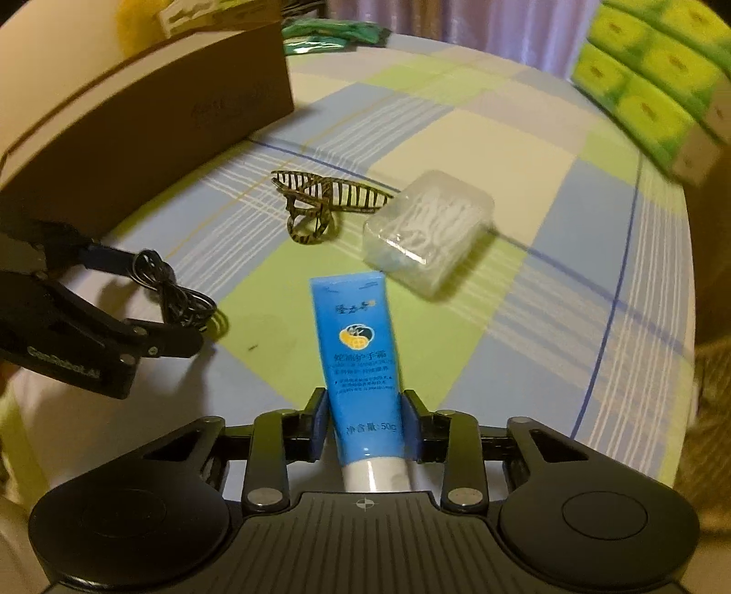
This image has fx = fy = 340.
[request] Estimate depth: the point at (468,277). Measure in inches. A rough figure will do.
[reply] 8 inches
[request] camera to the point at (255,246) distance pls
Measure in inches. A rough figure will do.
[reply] 9 inches
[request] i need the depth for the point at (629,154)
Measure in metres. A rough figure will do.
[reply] 0.29 metres
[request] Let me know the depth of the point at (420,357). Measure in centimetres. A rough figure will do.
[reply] 18 centimetres
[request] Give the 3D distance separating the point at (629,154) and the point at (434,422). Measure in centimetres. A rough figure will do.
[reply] 43 centimetres
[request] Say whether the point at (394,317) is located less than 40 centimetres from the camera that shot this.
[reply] Yes
